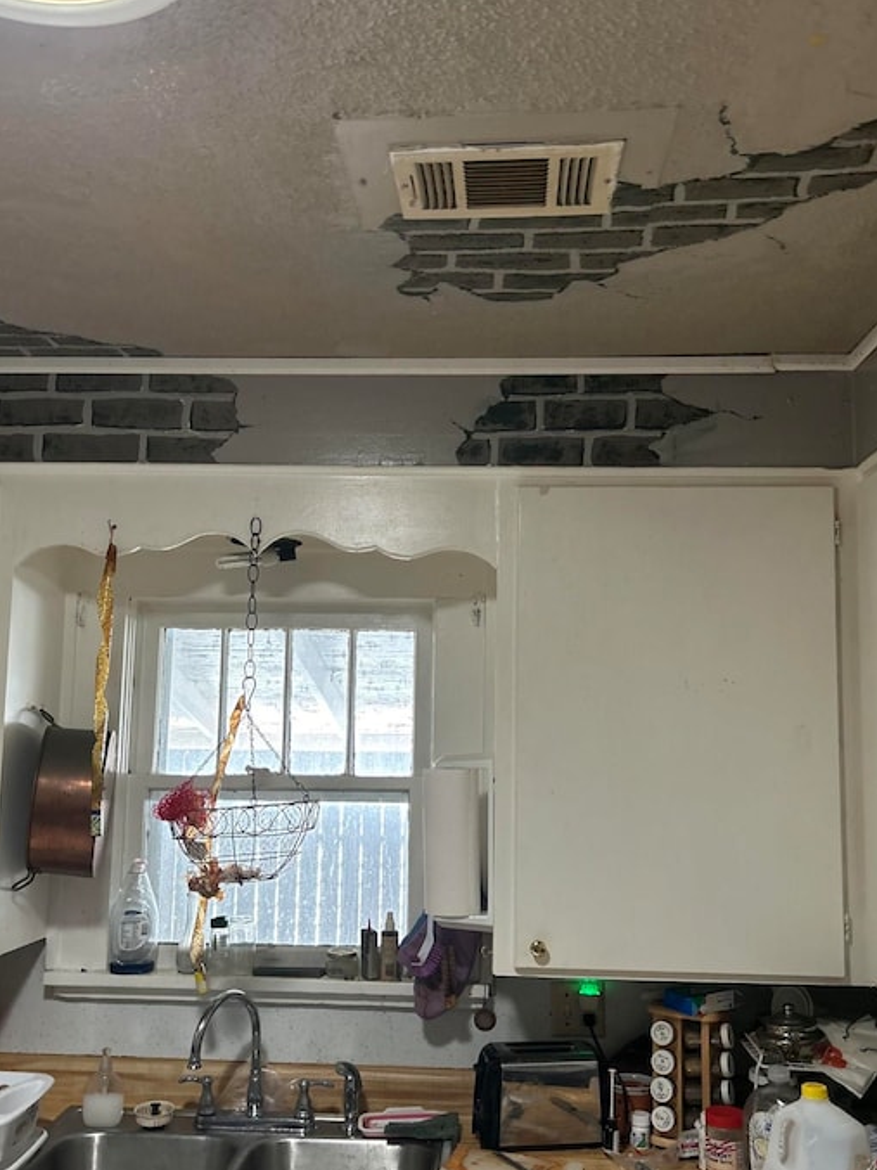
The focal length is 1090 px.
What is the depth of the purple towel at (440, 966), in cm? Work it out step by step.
Opposite edges: (426, 913), (426, 1020)
Actual size ≈ 22.8 cm
Size in the image = 1020 − 913 = 107 px
Distance from the camera = focal length × actual size / size in the image = 1090 × 22.8 / 107 = 232.3 cm
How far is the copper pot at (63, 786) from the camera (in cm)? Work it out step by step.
Opposite edges: (71, 727), (57, 875)
Actual size ≈ 30.8 cm
Size in the image = √((71 − 57)² + (875 − 727)²) = 149 px
Distance from the camera = focal length × actual size / size in the image = 1090 × 30.8 / 149 = 225.3 cm
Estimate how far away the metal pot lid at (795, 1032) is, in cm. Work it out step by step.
Opposite edges: (764, 1021), (818, 1052)
Actual size ≈ 11.7 cm
Size in the image = √((818 − 764)² + (1052 − 1021)²) = 62 px
Distance from the camera = focal length × actual size / size in the image = 1090 × 11.7 / 62 = 205.7 cm
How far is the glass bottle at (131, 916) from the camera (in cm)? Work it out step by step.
Opposite edges: (136, 858), (136, 974)
Actual size ≈ 26.1 cm
Size in the image = 974 − 858 = 116 px
Distance from the camera = focal length × actual size / size in the image = 1090 × 26.1 / 116 = 245.2 cm
